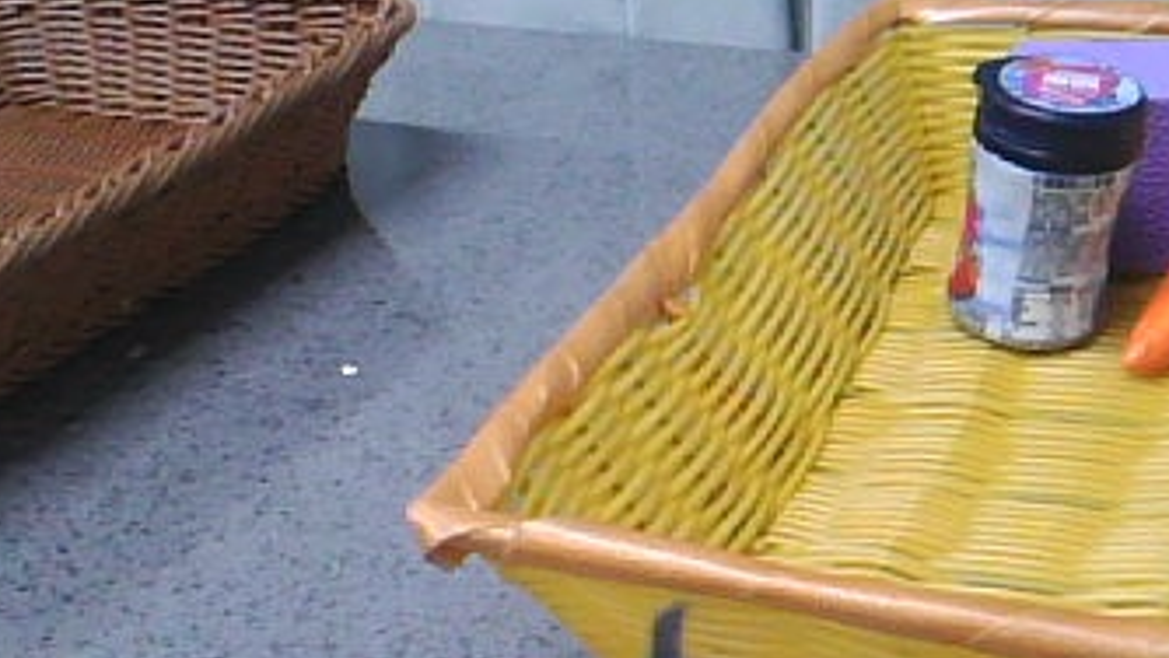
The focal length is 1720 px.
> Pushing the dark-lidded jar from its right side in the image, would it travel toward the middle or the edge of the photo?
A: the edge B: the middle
B
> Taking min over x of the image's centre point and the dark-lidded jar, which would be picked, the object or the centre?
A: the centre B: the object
A
